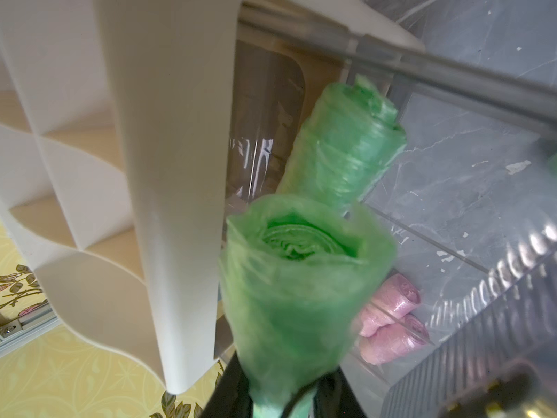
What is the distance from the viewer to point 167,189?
68mm

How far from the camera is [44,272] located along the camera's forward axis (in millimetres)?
182

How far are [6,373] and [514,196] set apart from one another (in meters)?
0.850

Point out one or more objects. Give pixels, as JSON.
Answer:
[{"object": "green roll", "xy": [298, 282]}]

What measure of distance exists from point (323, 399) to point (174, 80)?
8.5cm

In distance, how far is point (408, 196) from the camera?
0.870 ft

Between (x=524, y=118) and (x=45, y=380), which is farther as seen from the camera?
(x=45, y=380)

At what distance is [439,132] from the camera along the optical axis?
0.229 metres

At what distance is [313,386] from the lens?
7.2 cm

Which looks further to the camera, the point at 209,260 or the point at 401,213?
the point at 401,213

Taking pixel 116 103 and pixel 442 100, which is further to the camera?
pixel 442 100

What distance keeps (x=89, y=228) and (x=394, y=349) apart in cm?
34.5

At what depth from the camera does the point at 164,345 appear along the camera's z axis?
0.371 ft

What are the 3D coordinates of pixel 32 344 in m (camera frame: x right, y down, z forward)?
(-0.527, 0.270, 0.499)

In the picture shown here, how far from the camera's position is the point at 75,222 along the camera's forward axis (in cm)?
10.0

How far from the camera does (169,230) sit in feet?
0.246

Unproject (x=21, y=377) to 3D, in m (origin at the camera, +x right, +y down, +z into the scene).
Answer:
(-0.514, 0.313, 0.466)

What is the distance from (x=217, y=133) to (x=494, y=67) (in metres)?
0.246
